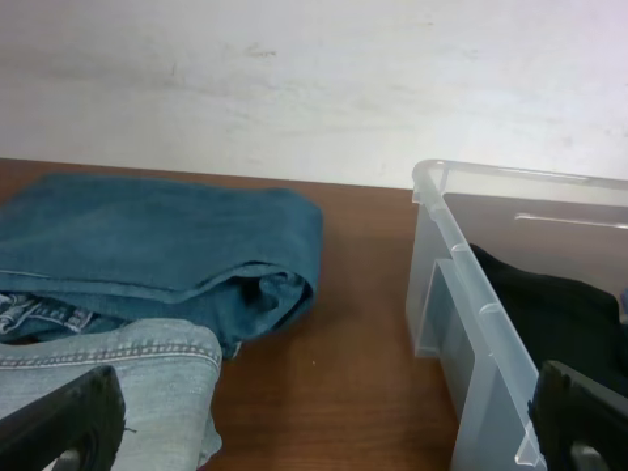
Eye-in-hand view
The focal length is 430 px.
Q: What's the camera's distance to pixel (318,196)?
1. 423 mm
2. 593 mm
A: 2
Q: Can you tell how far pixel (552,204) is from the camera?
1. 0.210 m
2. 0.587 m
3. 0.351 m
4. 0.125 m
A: 3
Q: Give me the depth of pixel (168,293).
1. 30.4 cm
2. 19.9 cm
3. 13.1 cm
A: 1
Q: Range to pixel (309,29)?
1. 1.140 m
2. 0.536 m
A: 2
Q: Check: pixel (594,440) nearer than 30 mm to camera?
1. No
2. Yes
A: 1
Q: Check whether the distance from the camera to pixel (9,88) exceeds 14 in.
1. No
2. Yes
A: 2
